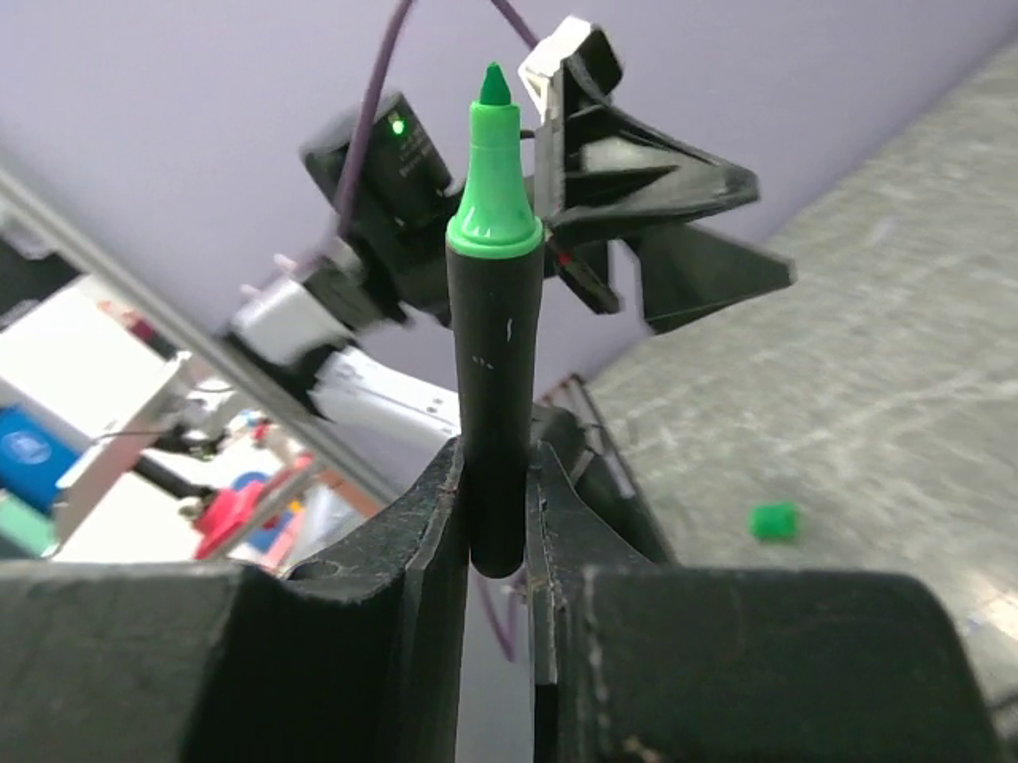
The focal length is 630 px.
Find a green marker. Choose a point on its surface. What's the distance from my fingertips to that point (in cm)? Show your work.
Where the fingertips would meet: at (498, 456), depth ~ 14.9 cm
Green marker: at (497, 234), depth ~ 9.8 cm
Forward = object depth - fingertip depth = 9.8 - 14.9 = -5.1 cm
Right of the fingertips ~ 0.2 cm
Down from the fingertips ~ -4.1 cm
Distance = sqrt(forward**2 + right**2 + down**2) = sqrt((-5.1)**2 + 0.2**2 + (-4.1)**2) = 6.5 cm
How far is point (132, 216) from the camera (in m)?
0.676
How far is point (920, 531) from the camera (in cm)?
39.5
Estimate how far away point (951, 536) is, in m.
0.381
